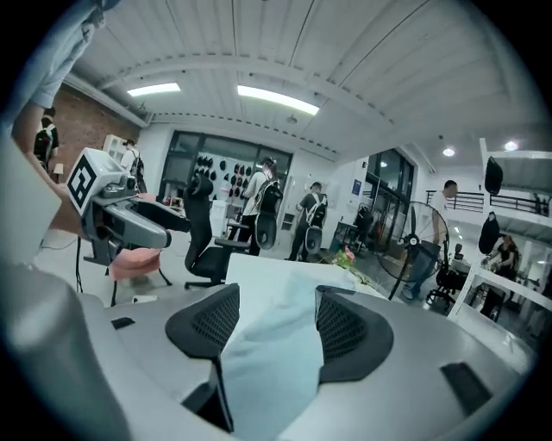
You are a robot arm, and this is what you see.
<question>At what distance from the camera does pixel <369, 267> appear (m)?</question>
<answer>2.317</answer>
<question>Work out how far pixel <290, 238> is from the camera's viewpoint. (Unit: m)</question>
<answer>3.033</answer>
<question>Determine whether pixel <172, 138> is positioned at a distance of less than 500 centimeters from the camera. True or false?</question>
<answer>True</answer>
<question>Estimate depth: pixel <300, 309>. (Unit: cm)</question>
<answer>34.4</answer>
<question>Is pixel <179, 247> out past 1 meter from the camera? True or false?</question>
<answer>True</answer>
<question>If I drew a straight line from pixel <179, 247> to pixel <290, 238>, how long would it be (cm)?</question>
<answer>225.8</answer>
